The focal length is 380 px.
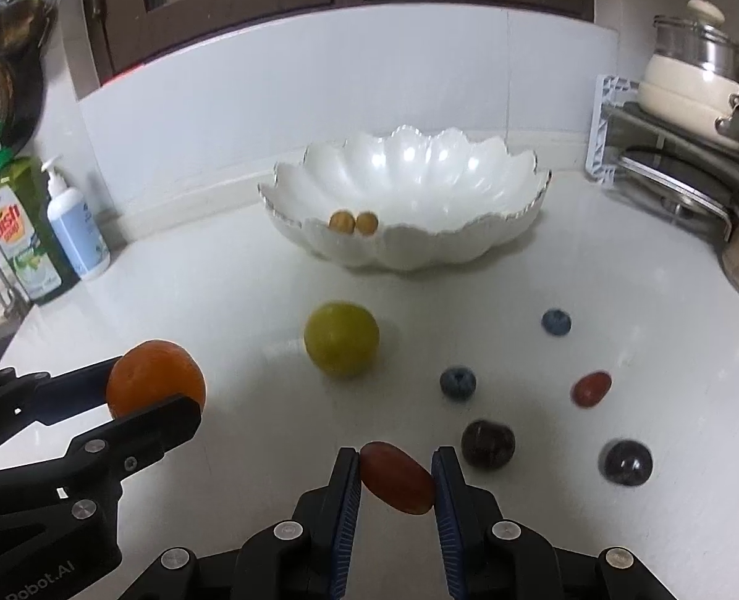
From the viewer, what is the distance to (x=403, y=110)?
46.8cm

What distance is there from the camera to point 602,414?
0.199m

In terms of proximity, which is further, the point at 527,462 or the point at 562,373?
the point at 562,373

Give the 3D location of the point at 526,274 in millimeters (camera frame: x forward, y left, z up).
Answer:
(317, -138, 26)

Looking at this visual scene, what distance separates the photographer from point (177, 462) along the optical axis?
0.213 metres

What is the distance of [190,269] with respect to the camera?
1.320 feet

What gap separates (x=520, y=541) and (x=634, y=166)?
0.460 meters

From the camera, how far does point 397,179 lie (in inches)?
18.37

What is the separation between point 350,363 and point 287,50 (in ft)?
1.333

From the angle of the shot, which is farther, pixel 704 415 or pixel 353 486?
pixel 704 415

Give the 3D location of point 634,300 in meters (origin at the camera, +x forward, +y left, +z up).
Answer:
(0.277, -0.231, 0.007)

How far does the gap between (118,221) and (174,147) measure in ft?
0.491

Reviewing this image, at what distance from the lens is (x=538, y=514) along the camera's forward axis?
0.160m

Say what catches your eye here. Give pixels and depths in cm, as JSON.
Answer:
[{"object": "scalloped white bowl", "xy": [477, 238], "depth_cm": 27.6}, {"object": "red grape", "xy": [397, 477], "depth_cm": 10.7}, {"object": "counter", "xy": [206, 303], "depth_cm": 34.4}]

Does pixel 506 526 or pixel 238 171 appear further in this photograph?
pixel 238 171

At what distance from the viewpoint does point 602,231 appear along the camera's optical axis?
1.208ft

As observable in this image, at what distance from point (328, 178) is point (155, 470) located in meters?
0.369

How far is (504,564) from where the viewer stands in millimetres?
62
